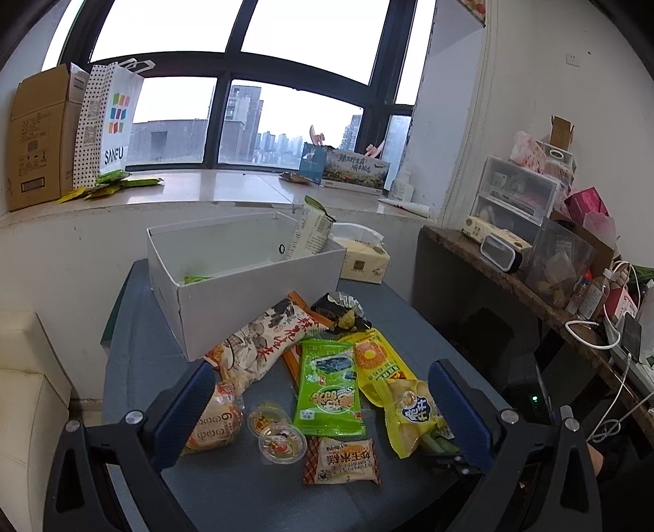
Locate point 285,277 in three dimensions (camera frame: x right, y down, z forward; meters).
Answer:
(-0.059, 0.016, 0.362)

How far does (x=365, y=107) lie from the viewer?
1.11 metres

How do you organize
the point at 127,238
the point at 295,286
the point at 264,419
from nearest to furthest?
the point at 264,419 < the point at 295,286 < the point at 127,238

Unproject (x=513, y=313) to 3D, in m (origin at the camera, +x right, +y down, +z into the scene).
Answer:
(0.955, 0.223, 1.058)

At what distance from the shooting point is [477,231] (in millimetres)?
803

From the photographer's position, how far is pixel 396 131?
109.1 cm

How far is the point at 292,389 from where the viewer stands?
0.987 ft

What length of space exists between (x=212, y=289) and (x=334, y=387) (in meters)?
0.18

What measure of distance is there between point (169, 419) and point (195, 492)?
199 mm

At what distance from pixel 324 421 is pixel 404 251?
716 millimetres

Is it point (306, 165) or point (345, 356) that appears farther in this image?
point (306, 165)

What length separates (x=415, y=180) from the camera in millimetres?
962

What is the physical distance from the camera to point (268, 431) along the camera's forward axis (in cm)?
21.4

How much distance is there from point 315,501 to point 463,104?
1.10 meters

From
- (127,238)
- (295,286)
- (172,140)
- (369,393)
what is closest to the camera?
(369,393)

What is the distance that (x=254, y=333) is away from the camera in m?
0.31

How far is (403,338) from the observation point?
0.45 metres

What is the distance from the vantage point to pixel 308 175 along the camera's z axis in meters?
1.03

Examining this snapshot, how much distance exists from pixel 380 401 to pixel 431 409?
0.07m

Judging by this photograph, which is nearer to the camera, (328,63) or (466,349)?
(328,63)

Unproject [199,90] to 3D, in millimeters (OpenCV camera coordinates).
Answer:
(-510, -730, 789)

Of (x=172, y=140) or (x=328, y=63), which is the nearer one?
(x=172, y=140)

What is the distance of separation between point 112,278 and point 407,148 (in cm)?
111.5
